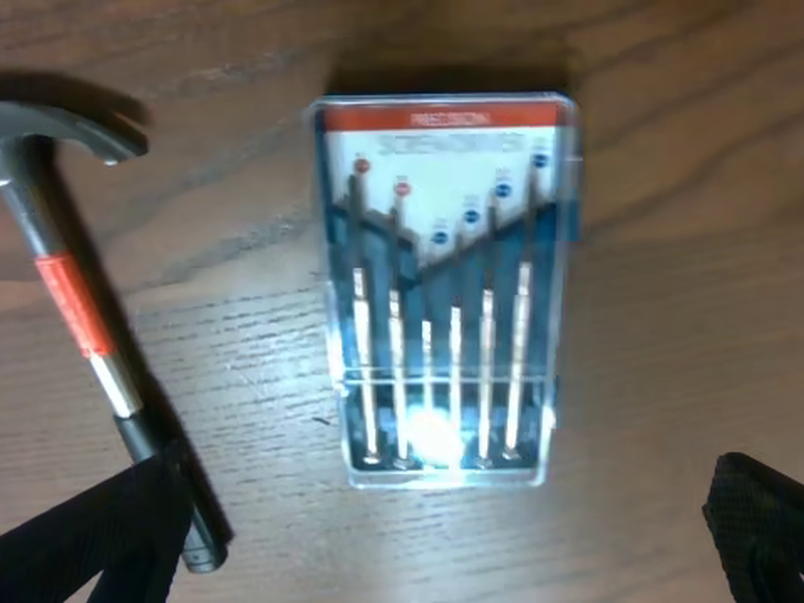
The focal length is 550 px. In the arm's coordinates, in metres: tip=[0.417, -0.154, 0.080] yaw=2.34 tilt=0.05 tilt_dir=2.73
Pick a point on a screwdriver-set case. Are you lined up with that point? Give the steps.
Screwdriver-set case: at (448, 287)
Going straight down, the gripper lands at: (433, 305)
Error right in the image ≈ 0.004 m
Error up in the image ≈ 0.006 m
Image right, in the arm's axes = (cos(yaw), sin(yaw)) = (cos(2.34), sin(2.34)) = (-0.696, 0.718)
Image up, in the arm's axes = (-sin(yaw), cos(yaw)) = (-0.718, -0.696)
Move = error right * image right + error up * image up = 0.004 * (-0.696, 0.718) + 0.006 * (-0.718, -0.696) = (-0.007, -0.001) m
Target = tip + move = (0.417, -0.154) + (-0.007, -0.001) = (0.410, -0.155) m
Length of the move = sqrt((-0.007)^2 + (-0.001)^2) = 0.007 m
Lined up (within 0.02 m)? 0.007 < 0.02, so yes
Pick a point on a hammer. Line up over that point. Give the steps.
Hammer: at (81, 319)
Going straight down, the gripper lands at: (433, 305)
Error right in the image ≈ -0.108 m
Error up in the image ≈ -0.002 m
Image right, in the arm's axes = (cos(yaw), sin(yaw)) = (cos(2.34), sin(2.34)) = (-0.696, 0.718)
Image up, in the arm's axes = (-sin(yaw), cos(yaw)) = (-0.718, -0.696)
Move = error right * image right + error up * image up = -0.108 * (-0.696, 0.718) + (-0.002) * (-0.718, -0.696) = (0.077, -0.076) m
Target = tip + move = (0.417, -0.154) + (0.077, -0.076) = (0.494, -0.230) m
Length of the move = sqrt(0.077^2 + (-0.076)^2) = 0.108 m
Already lined up (within 0.02 m)? 0.108 >= 0.02, so no
